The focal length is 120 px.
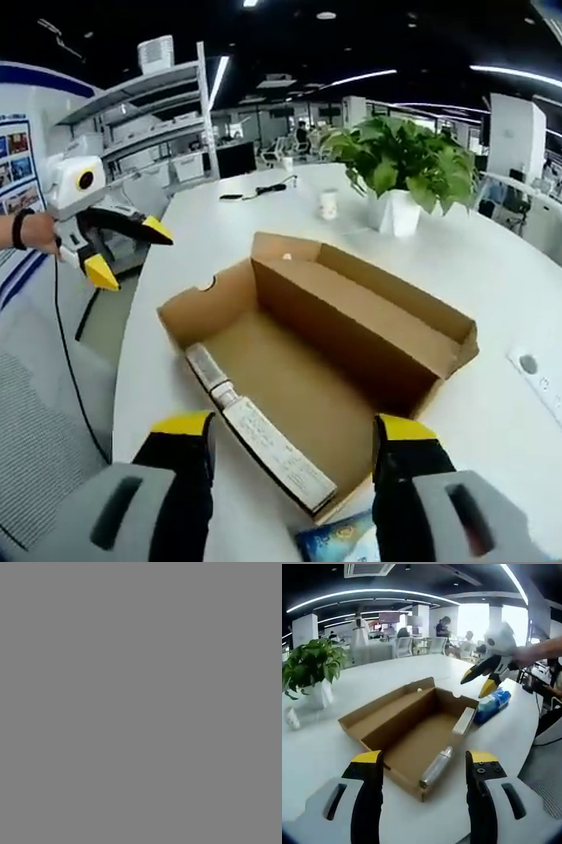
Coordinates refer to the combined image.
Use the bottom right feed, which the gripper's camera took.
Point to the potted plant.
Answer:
(310, 666)

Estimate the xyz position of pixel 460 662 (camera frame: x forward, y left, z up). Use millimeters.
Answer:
(1070, -357, 387)

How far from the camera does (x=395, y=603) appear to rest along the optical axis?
461.6cm

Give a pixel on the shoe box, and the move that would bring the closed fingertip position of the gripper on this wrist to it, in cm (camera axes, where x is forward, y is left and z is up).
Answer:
(415, 727), offset (24.0, 1.7, -2.5)

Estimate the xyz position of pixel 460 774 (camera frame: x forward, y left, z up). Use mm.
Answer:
(242, -89, -163)

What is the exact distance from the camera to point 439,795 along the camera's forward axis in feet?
0.663

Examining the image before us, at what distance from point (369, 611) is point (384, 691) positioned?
6656 millimetres

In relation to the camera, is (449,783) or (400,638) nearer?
(449,783)

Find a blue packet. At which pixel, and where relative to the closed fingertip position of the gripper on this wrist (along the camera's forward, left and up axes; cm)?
(493, 706), offset (27.1, -26.3, 3.7)

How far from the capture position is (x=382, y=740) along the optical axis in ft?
0.867

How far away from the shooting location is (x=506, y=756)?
26.7 centimetres

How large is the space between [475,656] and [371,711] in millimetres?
4774

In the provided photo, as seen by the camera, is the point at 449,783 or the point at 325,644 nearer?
the point at 449,783

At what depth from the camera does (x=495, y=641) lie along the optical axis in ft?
0.736

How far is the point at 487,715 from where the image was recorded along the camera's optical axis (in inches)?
15.23

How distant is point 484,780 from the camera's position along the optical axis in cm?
6.2

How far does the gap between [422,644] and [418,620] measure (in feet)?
2.848

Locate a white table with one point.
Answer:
(299, 756)

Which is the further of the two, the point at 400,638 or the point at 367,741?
the point at 400,638

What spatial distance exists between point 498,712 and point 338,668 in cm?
69.0

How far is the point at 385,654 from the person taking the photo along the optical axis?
3.702 ft
